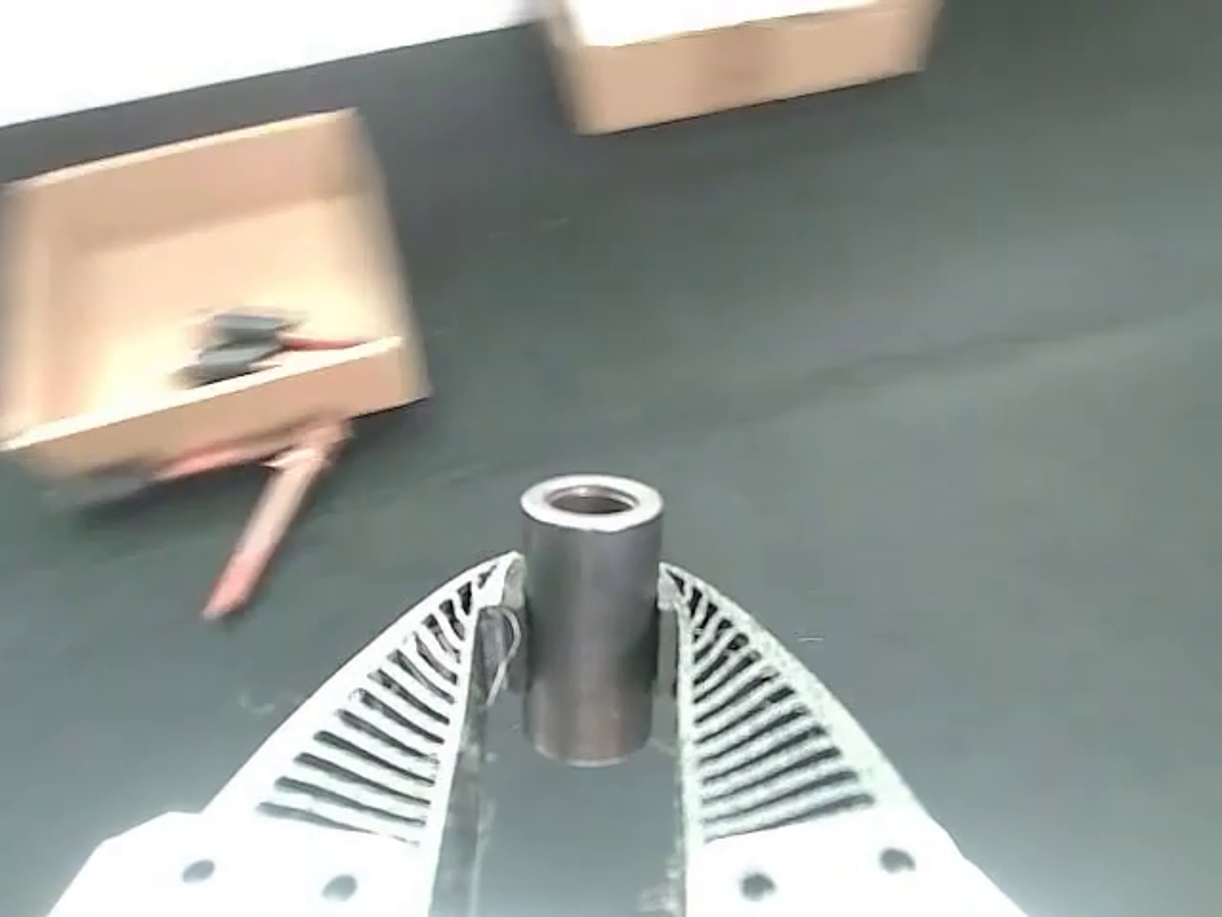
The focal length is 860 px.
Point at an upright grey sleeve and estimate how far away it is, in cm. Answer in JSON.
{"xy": [594, 619], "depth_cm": 11.9}
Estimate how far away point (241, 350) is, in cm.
40.5
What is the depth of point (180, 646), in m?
0.331
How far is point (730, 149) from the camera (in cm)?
46.7
